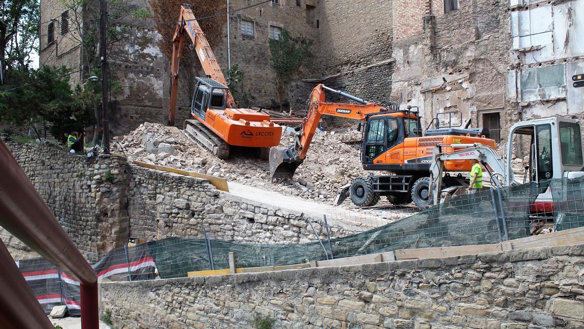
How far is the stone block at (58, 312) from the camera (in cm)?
968.8
